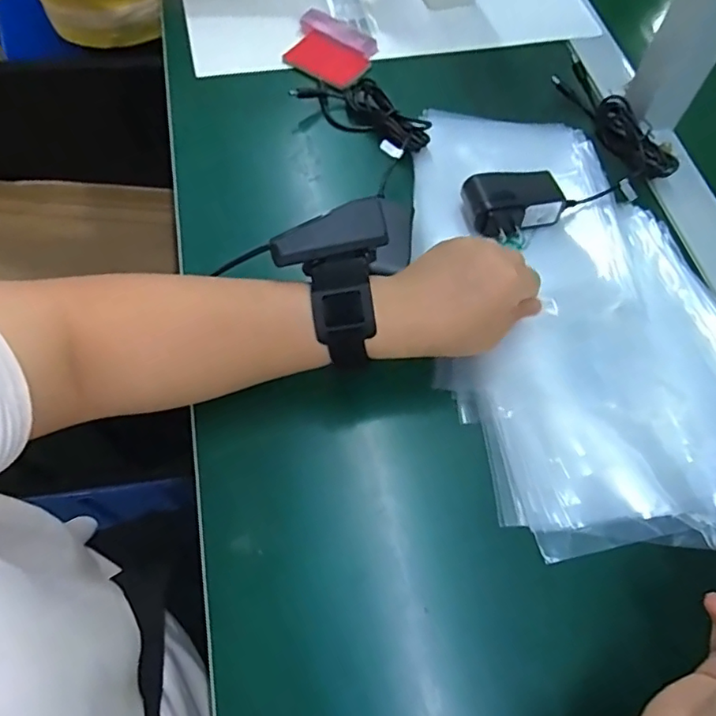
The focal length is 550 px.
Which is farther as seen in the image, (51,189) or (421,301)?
(51,189)

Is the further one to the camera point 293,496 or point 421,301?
point 293,496

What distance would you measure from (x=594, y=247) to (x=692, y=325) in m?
0.094

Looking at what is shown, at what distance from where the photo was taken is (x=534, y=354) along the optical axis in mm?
378

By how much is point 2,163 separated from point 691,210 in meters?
0.831

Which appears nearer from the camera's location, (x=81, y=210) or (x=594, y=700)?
(x=594, y=700)

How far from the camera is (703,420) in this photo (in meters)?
0.358

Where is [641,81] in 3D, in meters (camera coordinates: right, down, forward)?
(0.251, -0.244, 0.485)

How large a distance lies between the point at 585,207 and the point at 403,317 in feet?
0.731

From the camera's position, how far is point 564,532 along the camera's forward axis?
0.332 meters

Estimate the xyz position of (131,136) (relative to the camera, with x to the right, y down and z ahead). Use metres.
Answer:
(-0.302, -0.296, 0.763)

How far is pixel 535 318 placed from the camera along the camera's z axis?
0.387 meters

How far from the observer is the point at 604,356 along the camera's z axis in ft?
1.236

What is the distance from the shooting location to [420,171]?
1.551 feet

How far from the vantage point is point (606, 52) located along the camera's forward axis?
590mm

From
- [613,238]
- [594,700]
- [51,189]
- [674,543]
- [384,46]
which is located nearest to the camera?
[594,700]

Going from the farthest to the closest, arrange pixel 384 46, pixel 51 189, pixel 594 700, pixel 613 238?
pixel 51 189 > pixel 384 46 > pixel 613 238 > pixel 594 700

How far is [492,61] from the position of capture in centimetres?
58.0

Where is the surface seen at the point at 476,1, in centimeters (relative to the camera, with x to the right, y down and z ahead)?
(12.7, -38.1, 59.7)

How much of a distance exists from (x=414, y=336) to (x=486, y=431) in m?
0.086

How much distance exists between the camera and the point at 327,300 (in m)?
0.320

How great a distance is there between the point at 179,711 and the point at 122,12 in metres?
0.825

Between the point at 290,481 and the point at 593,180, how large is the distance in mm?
353
